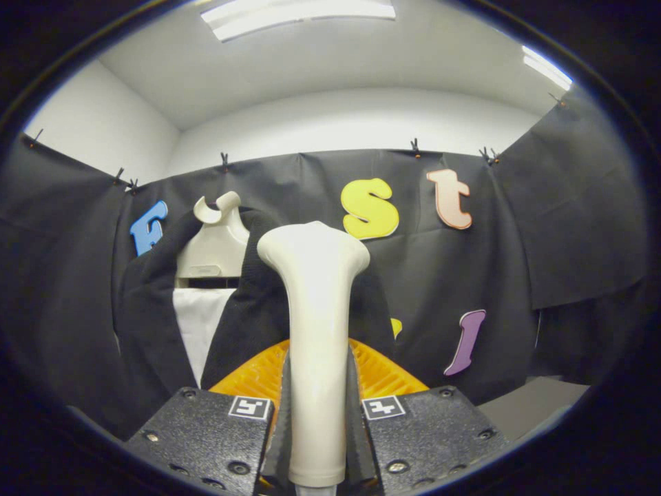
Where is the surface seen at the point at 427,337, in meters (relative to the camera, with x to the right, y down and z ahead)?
(0.317, 0.331, 0.614)

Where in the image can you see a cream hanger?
(217, 242)

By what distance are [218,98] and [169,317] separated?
2.127 m

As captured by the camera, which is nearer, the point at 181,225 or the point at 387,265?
the point at 181,225

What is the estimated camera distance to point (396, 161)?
79.7 centimetres

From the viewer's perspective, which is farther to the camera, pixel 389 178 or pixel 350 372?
pixel 389 178

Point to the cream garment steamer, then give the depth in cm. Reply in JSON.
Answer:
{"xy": [316, 310], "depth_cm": 11.2}

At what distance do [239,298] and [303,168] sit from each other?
75.1cm

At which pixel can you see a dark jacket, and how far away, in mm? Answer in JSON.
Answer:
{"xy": [164, 324], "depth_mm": 188}

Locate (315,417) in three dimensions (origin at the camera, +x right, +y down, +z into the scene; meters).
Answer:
(-0.006, 0.091, 0.073)

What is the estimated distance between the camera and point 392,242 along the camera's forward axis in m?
0.698

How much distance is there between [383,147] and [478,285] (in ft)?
2.596

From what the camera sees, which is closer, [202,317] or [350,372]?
[350,372]

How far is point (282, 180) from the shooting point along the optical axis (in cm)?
80.6

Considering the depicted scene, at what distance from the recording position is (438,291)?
0.645m

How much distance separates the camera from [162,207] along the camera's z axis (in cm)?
72.9

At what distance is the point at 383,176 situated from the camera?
779 mm

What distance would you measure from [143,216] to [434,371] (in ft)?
4.519

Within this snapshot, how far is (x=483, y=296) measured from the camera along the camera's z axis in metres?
0.635

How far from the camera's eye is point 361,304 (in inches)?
8.41

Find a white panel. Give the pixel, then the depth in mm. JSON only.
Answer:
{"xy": [200, 331], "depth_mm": 197}
